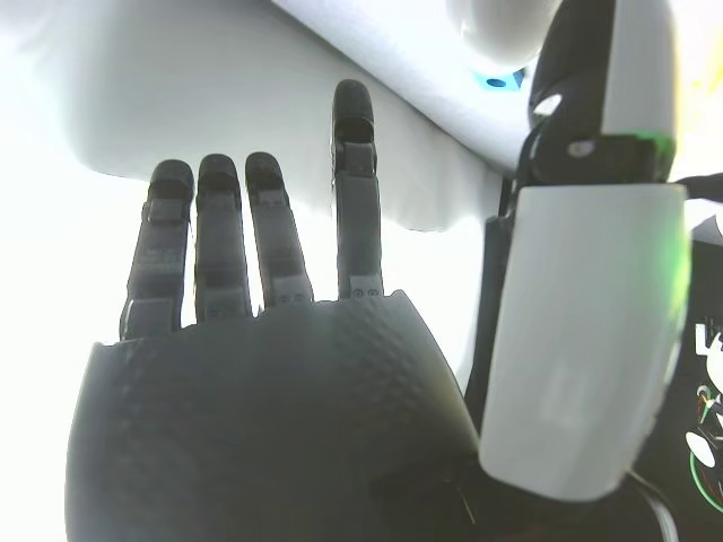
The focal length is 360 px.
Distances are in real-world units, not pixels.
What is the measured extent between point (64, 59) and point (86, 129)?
0.042 m

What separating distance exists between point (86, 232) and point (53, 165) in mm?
46

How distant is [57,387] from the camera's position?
0.798ft

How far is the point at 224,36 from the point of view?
0.262 meters

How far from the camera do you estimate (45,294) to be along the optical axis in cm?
23.4

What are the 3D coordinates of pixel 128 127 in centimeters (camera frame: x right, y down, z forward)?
(-16.4, -11.4, 24.3)

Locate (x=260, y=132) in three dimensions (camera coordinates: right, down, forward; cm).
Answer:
(-8.5, -13.1, 29.5)

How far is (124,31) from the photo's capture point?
0.226 meters

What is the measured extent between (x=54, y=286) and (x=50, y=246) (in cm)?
2.7

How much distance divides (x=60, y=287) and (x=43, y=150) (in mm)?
90

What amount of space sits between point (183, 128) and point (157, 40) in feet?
0.193

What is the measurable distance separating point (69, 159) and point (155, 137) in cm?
5.7

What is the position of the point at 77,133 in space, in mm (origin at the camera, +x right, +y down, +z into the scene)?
(-188, -103, 226)

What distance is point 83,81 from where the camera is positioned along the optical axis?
220 millimetres

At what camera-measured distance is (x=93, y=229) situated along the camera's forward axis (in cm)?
24.5

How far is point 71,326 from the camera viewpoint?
245mm

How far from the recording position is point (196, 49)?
254 millimetres

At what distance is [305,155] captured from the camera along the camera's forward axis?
32.4cm
